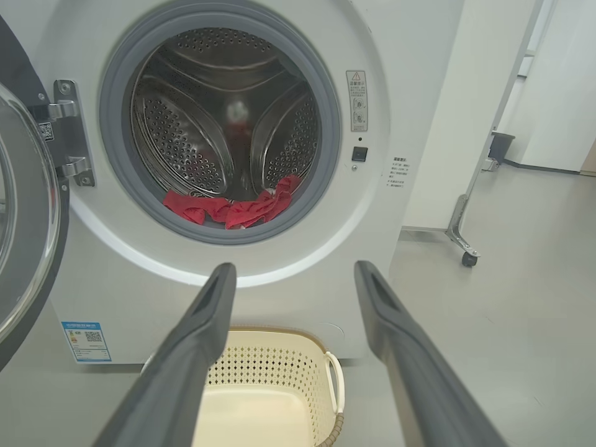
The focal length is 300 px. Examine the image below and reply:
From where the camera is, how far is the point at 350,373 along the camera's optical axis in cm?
62.8

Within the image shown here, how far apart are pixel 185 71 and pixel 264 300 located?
510 millimetres

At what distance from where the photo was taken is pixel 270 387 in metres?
0.566

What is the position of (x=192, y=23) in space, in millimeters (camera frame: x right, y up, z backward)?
(-127, 243, -368)

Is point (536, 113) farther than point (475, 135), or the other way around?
point (536, 113)

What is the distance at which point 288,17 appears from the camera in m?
0.381

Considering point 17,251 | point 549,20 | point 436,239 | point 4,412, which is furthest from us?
point 549,20

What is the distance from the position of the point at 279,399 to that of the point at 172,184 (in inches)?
17.13

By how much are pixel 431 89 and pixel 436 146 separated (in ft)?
2.491

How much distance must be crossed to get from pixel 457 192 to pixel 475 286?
1.256 feet

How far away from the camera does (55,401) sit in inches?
19.17

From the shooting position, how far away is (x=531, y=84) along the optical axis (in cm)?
313.6

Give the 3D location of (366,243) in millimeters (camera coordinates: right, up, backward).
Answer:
(116, -32, -510)

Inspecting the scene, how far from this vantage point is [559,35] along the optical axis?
280.3cm

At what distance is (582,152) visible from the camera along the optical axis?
3108 mm

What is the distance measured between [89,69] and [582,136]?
164.11 inches

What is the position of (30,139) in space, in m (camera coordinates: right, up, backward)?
(-0.242, 0.076, -0.263)

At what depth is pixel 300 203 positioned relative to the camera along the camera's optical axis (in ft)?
1.585

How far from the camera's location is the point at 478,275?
3.542 ft

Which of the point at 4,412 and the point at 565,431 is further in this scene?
the point at 565,431

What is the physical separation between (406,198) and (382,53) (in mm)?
211

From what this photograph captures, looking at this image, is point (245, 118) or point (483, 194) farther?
point (483, 194)

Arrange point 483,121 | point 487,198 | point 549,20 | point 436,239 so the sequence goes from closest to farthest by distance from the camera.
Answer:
point 483,121, point 436,239, point 487,198, point 549,20
